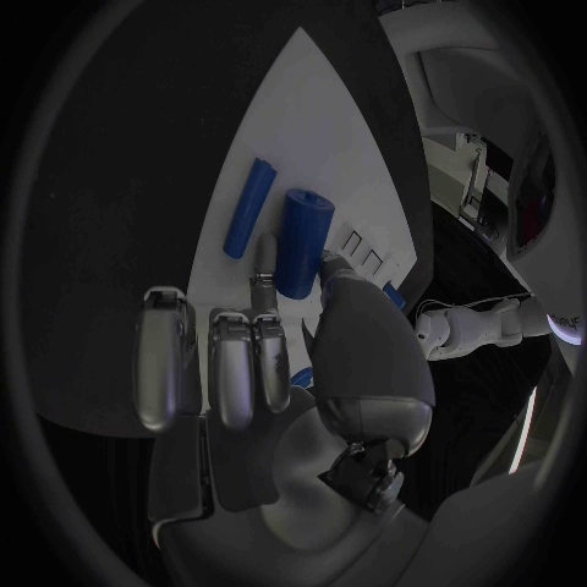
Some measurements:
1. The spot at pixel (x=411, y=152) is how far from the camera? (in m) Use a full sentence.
Looking through the camera, the spot at pixel (x=411, y=152) is about 0.137 m away.
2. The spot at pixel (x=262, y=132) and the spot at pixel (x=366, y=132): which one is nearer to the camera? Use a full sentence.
The spot at pixel (x=262, y=132) and the spot at pixel (x=366, y=132) differ in depth, and the closer of them is the spot at pixel (x=262, y=132).
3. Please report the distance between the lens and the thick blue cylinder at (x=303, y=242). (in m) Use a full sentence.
The estimated depth of the thick blue cylinder at (x=303, y=242) from the camera is 0.104 m.
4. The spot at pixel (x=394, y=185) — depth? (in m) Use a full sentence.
From where the picture was taken, the spot at pixel (x=394, y=185) is about 0.154 m away.
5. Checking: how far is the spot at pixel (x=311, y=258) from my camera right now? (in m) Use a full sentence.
From the viewpoint of this photo, the spot at pixel (x=311, y=258) is 0.110 m away.
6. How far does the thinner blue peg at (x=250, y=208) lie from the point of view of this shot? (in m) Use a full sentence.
From the viewpoint of this photo, the thinner blue peg at (x=250, y=208) is 0.090 m away.
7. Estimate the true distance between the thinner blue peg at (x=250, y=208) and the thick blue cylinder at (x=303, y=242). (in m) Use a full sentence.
The distance from the thinner blue peg at (x=250, y=208) to the thick blue cylinder at (x=303, y=242) is 0.038 m.
